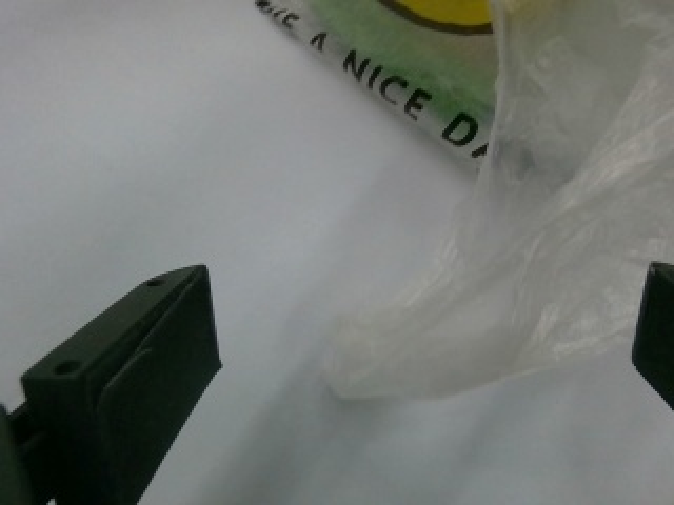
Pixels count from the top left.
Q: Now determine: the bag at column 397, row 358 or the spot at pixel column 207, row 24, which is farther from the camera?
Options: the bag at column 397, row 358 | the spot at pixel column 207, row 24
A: the spot at pixel column 207, row 24
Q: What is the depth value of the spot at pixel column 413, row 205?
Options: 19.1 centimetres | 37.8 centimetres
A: 19.1 centimetres
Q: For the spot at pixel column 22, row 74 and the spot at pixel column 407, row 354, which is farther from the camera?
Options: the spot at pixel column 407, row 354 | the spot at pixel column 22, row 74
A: the spot at pixel column 22, row 74
